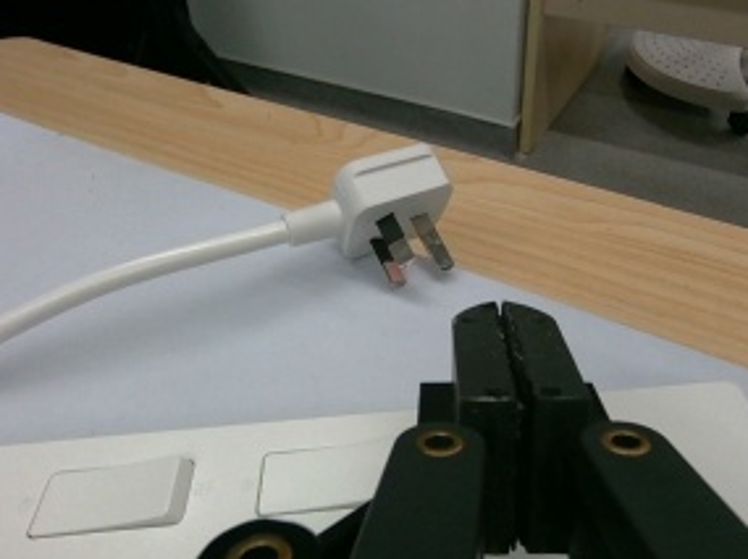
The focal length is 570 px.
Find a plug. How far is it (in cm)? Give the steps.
Position in the image: (392, 190)
Endpoints: (356, 160), (390, 279)
Span in pixels = sqrt((390 - 356)**2 + (279 - 160)**2) = 124 px
Actual span ~ 3.8 cm
Depth = focal length * actual span / span in pixels = 570 * 3.8 / 124 = 17.5 cm
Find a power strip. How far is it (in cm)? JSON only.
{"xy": [56, 531], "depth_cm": 10.8}
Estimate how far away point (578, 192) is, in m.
0.258
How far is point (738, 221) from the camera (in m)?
1.198
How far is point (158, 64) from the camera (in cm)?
124.9
